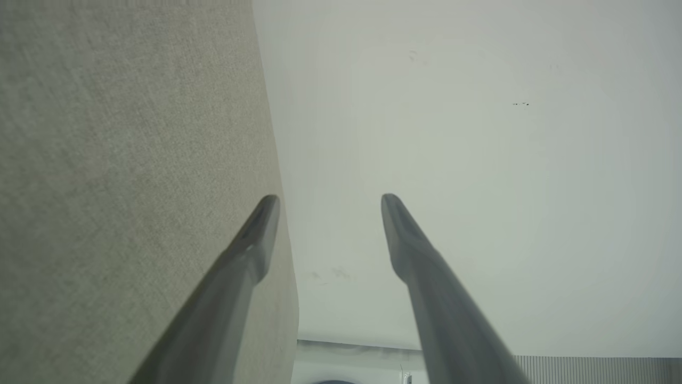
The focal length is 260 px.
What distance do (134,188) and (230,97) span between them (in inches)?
4.90

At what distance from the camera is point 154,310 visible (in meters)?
0.160

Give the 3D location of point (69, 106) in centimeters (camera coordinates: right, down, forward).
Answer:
(-11.6, -3.3, 10.7)

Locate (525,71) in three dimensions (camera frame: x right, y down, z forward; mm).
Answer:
(349, -209, 473)

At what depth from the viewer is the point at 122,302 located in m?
0.138

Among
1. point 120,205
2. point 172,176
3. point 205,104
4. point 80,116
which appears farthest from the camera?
point 205,104

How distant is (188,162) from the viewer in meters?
0.181

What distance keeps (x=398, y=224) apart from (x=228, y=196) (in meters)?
0.189

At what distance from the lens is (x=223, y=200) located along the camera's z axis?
227 mm

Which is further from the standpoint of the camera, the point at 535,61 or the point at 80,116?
the point at 535,61

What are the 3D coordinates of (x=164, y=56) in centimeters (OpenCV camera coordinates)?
(-10.6, -7.7, 15.6)

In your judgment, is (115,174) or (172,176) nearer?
(115,174)

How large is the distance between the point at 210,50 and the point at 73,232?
0.154 metres

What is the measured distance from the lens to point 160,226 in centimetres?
16.0

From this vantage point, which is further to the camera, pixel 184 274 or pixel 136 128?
pixel 184 274

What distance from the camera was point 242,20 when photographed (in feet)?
0.822

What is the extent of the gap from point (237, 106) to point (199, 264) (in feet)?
0.476

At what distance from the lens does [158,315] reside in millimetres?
162

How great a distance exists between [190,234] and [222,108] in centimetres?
10.7

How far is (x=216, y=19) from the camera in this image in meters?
0.207

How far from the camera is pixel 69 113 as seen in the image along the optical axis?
107 mm

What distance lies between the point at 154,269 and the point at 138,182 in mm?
55

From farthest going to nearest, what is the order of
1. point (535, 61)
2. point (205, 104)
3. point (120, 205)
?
1. point (535, 61)
2. point (205, 104)
3. point (120, 205)
